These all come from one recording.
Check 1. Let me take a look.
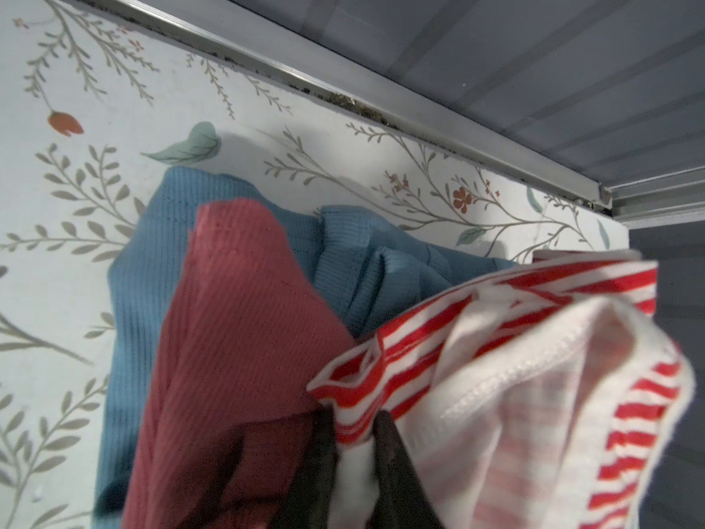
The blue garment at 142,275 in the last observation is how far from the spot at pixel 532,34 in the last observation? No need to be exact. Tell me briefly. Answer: Somewhere around 8 inches.
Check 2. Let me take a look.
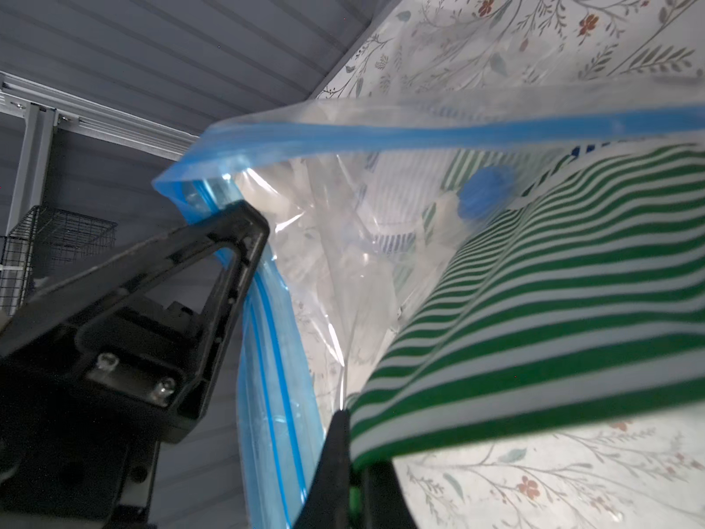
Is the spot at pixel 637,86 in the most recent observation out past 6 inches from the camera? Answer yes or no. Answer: yes
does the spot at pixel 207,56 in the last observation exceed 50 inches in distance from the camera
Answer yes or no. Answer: no
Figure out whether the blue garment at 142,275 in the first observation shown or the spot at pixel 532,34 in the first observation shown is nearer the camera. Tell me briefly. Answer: the blue garment at 142,275 in the first observation shown
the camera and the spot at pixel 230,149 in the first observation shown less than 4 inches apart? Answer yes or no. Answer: no
